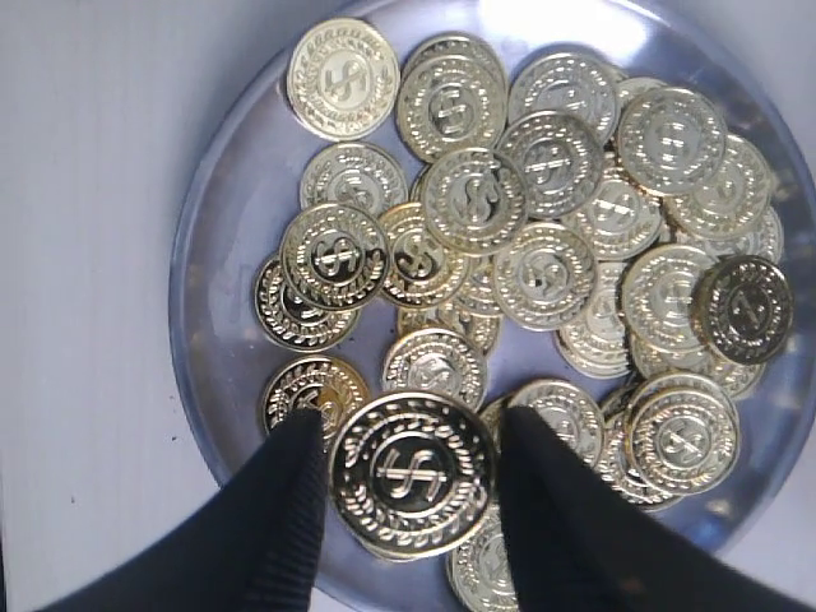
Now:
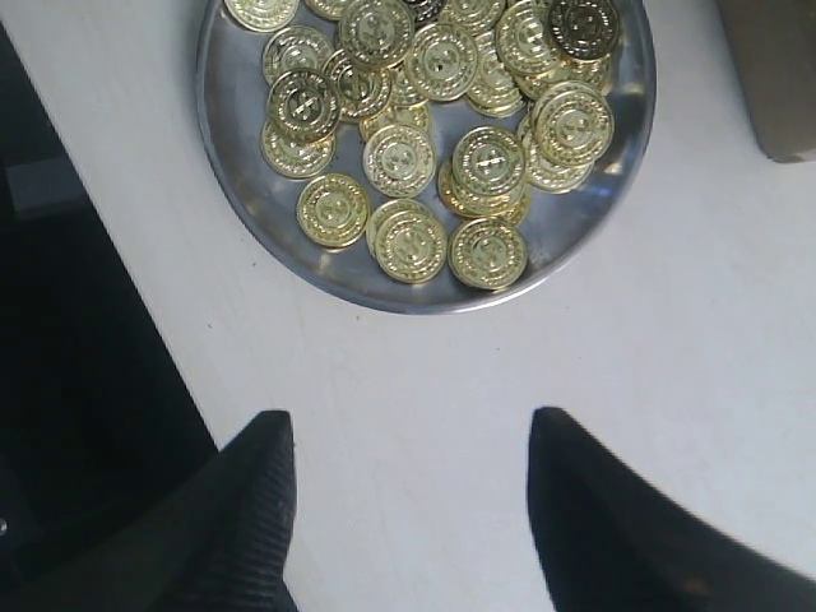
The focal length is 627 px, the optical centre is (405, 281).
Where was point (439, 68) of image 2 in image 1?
[536, 283]
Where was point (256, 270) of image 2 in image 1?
[172, 448]
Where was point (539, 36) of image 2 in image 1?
[686, 301]
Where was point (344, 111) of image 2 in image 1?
[387, 285]
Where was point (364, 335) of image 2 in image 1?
hidden
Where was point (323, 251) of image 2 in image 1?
hidden
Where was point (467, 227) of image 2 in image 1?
[489, 512]
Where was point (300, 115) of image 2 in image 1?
[325, 267]
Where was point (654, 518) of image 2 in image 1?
on the gripper
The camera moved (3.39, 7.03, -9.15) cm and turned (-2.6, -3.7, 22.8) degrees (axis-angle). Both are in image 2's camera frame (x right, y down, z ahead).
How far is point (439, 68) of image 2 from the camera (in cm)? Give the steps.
In image 1: (536, 283)
Lens distortion: small
Corrected for the turn = (536, 283) rotated by (2.6, 3.7, -22.8) degrees = (563, 195)
Shift in y = 195 - 68 = 127 px
Pixels from centre = 195 - 281 = -86 px
Depth = (focal length * move down - pixels from centre * move ahead) / shift = (627 * 7.03 - (-86) * (-9.15)) / 127 = (4407.81 - 786.9) / 127 = 3620.91 / 127 = 28.5 cm
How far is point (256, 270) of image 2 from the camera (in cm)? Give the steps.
In image 1: (172, 448)
Lens distortion: small
Corrected for the turn = (172, 448) rotated by (2.6, 3.7, -22.8) degrees = (293, 483)
Shift in y = 483 - 270 = 213 px
Pixels from centre = 483 - 281 = 202 px
Depth = (focal length * move down - pixels from centre * move ahead) / shift = (627 * 7.03 - 202 * (-9.15)) / 213 = (4407.81 - (-1848.3)) / 213 = 6256.11 / 213 = 29.4 cm
